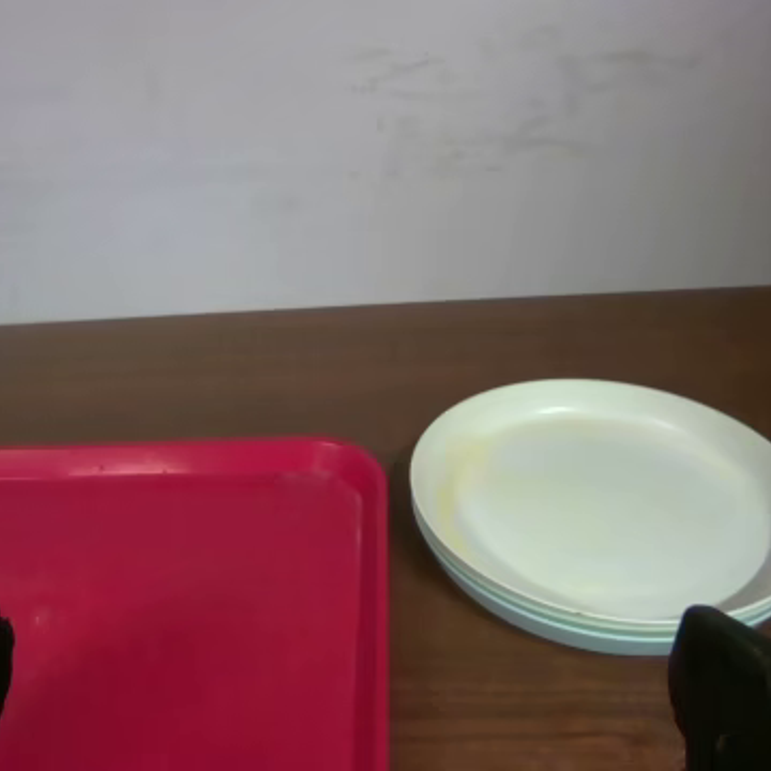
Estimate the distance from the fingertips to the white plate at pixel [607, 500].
30.2 cm
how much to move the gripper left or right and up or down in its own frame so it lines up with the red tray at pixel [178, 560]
Left: 8.2 cm; down: 15.9 cm
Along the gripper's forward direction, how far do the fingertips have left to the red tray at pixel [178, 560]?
21.3 cm
